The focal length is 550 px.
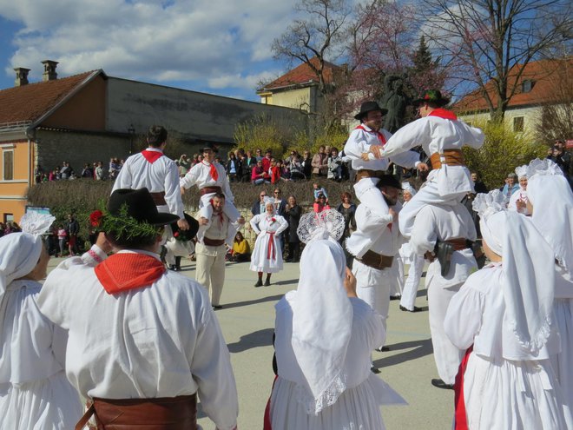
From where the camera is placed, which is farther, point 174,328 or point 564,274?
point 564,274

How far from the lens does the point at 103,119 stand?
31.2 m

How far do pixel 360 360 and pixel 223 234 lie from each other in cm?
555

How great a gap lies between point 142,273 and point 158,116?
3235 cm

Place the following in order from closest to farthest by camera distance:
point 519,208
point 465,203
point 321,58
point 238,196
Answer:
point 519,208 < point 465,203 < point 238,196 < point 321,58

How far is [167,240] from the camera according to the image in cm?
577

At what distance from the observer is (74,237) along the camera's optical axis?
20578 mm

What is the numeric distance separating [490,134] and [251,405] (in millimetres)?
15991

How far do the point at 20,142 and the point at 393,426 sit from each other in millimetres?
29740

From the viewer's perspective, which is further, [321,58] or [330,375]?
[321,58]

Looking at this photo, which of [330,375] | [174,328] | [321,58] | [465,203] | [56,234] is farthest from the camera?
[321,58]

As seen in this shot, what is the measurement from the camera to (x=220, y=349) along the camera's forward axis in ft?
7.85

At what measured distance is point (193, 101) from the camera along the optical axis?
34.8m

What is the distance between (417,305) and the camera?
8469 millimetres

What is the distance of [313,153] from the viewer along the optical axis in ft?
80.5

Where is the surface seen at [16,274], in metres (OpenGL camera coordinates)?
(-1.55, -0.34, -3.16)

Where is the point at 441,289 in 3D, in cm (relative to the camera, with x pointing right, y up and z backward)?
(136, -66, -483)

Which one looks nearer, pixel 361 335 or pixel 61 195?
pixel 361 335

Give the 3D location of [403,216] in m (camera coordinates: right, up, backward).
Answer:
(1.08, -0.02, -5.08)

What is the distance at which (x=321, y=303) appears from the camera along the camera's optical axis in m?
2.69

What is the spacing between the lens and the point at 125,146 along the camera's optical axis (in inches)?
1256

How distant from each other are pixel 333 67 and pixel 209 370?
3114cm

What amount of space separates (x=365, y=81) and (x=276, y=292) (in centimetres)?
1695
